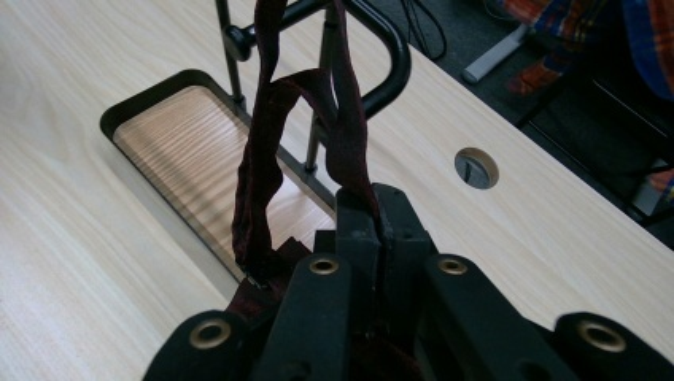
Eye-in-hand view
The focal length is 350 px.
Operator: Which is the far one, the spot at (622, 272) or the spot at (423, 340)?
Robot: the spot at (622, 272)
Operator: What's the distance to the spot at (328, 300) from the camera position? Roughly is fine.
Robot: 6 cm
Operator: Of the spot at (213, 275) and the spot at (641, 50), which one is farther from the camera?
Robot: the spot at (641, 50)
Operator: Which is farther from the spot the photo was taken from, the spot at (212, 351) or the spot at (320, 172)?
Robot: the spot at (320, 172)
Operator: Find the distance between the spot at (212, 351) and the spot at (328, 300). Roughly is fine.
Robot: 2 cm
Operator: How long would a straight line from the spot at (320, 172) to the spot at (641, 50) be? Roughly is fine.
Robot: 85 cm
